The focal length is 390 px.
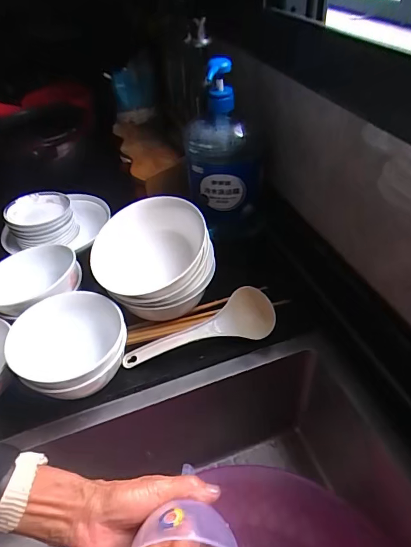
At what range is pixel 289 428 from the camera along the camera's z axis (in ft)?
2.064

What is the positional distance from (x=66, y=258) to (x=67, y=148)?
0.330m

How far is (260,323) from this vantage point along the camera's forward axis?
513 mm

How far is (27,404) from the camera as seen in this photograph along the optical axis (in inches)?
17.77

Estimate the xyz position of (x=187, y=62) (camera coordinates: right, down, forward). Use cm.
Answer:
(-3.1, -35.9, 65.8)

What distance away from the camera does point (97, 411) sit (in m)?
0.457

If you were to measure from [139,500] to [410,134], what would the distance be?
390 millimetres

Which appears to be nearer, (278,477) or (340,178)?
(278,477)

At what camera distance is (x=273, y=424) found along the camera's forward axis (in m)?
0.636

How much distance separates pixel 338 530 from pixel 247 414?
206 mm

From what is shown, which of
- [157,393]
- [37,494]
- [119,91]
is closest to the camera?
[37,494]

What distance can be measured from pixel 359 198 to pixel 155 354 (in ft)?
1.251

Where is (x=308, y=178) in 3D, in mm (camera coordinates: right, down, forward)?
(152, -140, 571)

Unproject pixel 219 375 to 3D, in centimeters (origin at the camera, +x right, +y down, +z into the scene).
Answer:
(1.8, 12.8, 48.2)

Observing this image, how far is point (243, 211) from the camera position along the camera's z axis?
627 mm

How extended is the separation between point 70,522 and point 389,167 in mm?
574

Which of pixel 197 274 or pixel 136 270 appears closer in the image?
pixel 197 274

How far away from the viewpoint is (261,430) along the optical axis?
64.2 cm

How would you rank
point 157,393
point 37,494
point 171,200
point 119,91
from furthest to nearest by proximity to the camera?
point 119,91
point 171,200
point 157,393
point 37,494

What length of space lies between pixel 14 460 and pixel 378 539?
0.423 m

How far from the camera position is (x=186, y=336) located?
1.629 ft

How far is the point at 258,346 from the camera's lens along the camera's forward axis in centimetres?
51.2

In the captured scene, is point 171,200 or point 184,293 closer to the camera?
point 184,293
